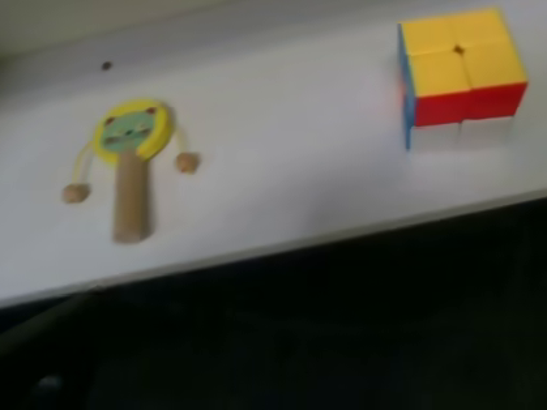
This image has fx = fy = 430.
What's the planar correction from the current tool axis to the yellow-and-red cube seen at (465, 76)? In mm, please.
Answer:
Right 74 millimeters / up 20 millimeters.
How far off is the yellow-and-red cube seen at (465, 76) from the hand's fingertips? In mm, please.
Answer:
152 millimeters.
